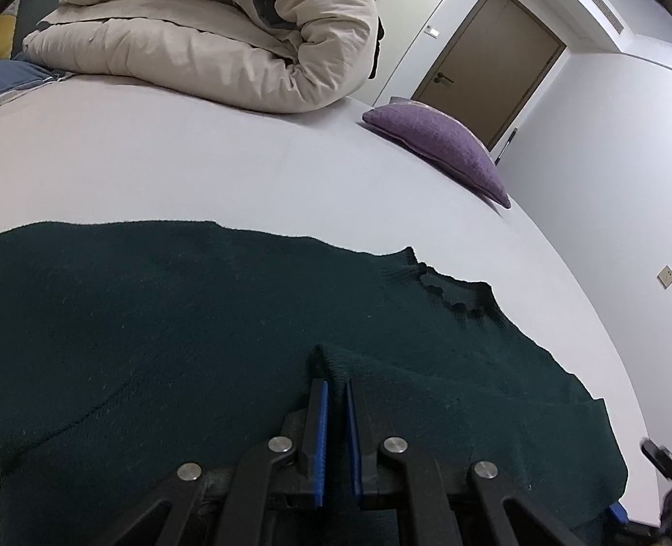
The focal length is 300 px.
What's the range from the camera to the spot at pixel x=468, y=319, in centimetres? about 23.3 centimetres
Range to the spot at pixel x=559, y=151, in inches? about 63.4 inches
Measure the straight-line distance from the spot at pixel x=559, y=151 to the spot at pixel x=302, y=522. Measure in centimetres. about 249.2 centimetres
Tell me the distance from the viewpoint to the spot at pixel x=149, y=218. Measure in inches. about 6.7 inches
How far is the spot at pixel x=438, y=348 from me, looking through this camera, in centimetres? about 19.2 centimetres
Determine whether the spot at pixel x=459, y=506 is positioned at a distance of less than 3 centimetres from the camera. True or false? false
